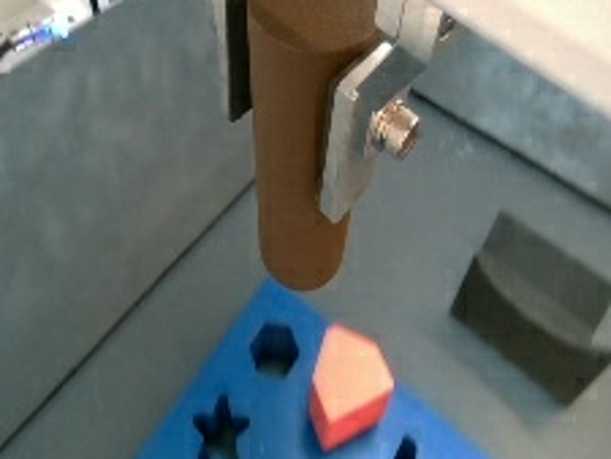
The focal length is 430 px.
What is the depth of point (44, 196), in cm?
40.0
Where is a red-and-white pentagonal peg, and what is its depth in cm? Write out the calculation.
Location: (351, 389)
Edge pixels: (312, 381), (387, 406)
Size in the image = sqrt((387 - 312)^2 + (406 - 381)^2) = 79 px
Actual size ≈ 5.8 cm
Depth = focal length * actual size / size in the image = 430 * 5.8 / 79 = 31.6 cm
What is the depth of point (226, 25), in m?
0.139
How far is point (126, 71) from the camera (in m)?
0.447
